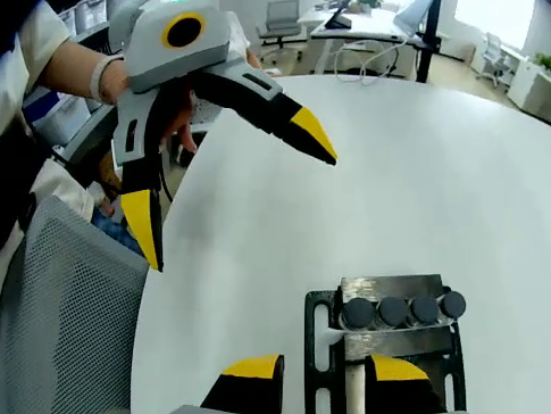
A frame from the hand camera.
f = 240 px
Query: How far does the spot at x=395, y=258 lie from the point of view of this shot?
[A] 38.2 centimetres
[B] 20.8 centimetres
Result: B
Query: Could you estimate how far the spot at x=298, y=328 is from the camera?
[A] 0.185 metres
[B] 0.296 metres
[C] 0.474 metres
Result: A
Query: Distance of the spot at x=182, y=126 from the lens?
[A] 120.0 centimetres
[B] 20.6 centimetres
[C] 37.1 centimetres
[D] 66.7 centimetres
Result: B
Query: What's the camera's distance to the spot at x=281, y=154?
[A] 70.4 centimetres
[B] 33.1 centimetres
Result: B
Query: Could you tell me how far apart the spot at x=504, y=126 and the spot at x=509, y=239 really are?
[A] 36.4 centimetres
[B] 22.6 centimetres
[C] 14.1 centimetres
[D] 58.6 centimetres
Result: A
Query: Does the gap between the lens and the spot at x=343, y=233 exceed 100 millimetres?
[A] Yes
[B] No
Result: A
